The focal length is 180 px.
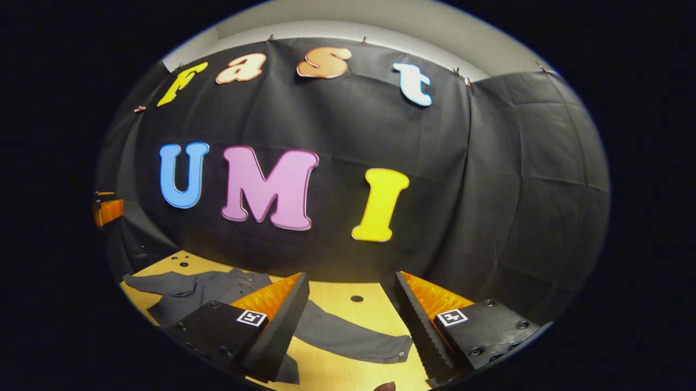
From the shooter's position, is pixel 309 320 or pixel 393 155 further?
pixel 393 155

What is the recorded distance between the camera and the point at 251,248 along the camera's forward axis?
621 mm

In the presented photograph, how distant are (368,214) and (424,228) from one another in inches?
11.17

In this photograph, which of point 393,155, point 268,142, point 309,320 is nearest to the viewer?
point 309,320

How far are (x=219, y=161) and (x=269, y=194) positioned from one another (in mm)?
258

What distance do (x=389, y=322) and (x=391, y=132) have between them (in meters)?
0.788

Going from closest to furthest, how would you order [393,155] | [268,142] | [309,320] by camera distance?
[309,320]
[268,142]
[393,155]

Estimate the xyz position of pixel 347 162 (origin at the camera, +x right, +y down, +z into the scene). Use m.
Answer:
(-0.006, -0.148, 0.593)

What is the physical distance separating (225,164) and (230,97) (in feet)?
1.118

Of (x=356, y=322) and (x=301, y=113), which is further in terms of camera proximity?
(x=301, y=113)

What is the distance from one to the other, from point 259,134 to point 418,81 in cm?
75.9

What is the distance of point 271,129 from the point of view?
0.528m

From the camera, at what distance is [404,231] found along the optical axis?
0.692m

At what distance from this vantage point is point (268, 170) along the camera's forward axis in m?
0.552

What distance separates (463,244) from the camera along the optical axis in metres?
0.616

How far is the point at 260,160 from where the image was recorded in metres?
0.541

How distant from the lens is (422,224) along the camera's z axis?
2.301 feet

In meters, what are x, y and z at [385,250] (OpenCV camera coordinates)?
(0.153, 0.242, 0.700)

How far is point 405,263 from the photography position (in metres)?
0.737

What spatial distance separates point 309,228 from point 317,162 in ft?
0.897

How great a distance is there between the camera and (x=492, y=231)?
20.87 inches

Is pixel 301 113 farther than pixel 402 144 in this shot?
No

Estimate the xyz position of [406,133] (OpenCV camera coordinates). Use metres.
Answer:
(0.227, -0.300, 0.619)
